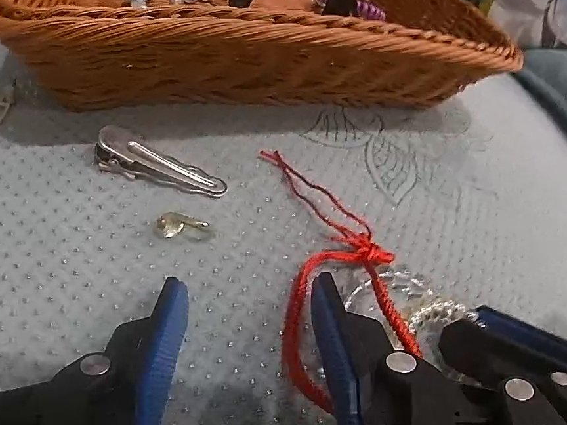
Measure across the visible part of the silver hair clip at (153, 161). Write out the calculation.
Physical size: about 5.4 cm
Edges: (96, 144), (224, 182)
Apparent size = sqrt((224 - 96)^2 + (182 - 144)^2) = 134 px
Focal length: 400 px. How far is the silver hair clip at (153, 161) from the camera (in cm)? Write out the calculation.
Depth = focal length * physical size / apparent size = 400 * 5.4 / 134 = 16.1 cm
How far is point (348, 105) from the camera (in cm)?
22.3
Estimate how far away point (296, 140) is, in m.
0.191
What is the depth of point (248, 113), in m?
0.198
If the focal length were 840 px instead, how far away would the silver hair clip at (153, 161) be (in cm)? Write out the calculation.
Depth = focal length * physical size / apparent size = 840 * 5.4 / 134 = 33.9 cm
